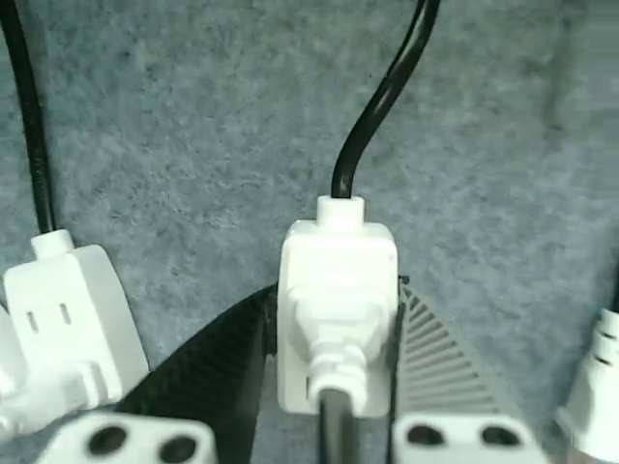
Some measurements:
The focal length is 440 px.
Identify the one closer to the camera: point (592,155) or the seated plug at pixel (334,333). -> Looks like the seated plug at pixel (334,333).
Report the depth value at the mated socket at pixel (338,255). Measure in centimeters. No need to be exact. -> It's 11 centimeters away.
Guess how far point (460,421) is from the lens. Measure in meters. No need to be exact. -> Its depth is about 0.08 meters.
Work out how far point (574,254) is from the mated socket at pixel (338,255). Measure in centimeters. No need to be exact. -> About 7 centimeters.
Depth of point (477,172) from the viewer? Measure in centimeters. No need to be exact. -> 13 centimeters or so.
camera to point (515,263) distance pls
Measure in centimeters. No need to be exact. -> The camera is 13 centimeters from point (515,263).
